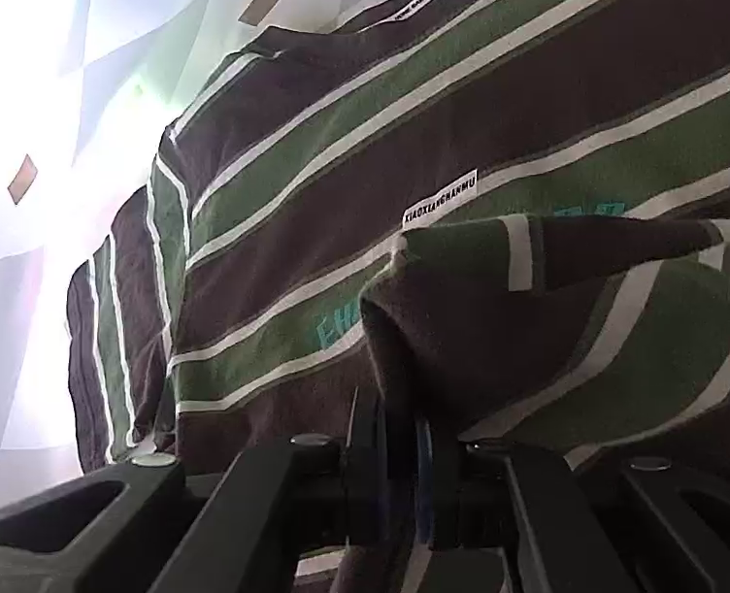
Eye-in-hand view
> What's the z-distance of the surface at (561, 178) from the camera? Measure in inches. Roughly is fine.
around 9 inches
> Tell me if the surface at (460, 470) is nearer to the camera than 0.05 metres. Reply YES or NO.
NO
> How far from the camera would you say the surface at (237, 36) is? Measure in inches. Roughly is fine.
around 18 inches
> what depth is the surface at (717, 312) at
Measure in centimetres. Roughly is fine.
around 13 centimetres
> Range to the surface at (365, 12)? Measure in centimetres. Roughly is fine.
around 33 centimetres
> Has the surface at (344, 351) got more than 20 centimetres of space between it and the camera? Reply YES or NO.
YES
